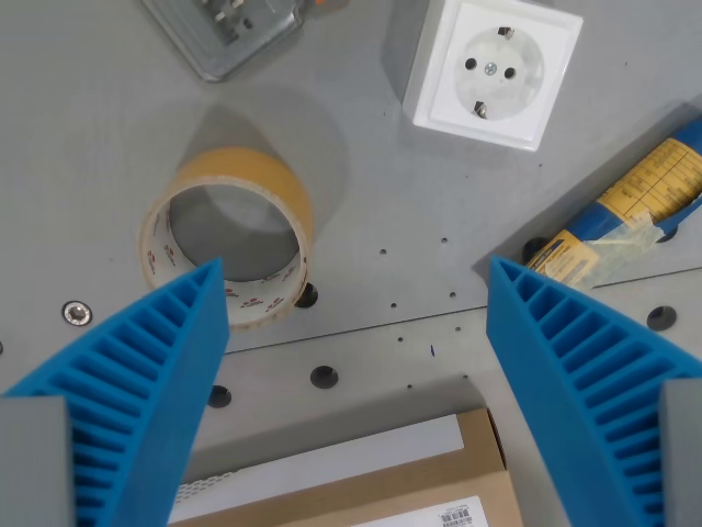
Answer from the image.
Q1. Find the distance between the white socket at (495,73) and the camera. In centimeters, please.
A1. I'd estimate 31 cm.

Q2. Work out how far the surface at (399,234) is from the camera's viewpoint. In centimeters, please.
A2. Roughly 38 cm from the viewpoint.

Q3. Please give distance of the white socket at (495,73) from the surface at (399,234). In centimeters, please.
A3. Roughly 11 cm in a straight line.

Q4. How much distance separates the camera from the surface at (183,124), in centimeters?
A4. The surface at (183,124) sits about 35 cm away.

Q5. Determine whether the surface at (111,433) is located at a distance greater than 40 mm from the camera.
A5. yes

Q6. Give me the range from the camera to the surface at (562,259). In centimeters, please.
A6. 36 cm from the camera.

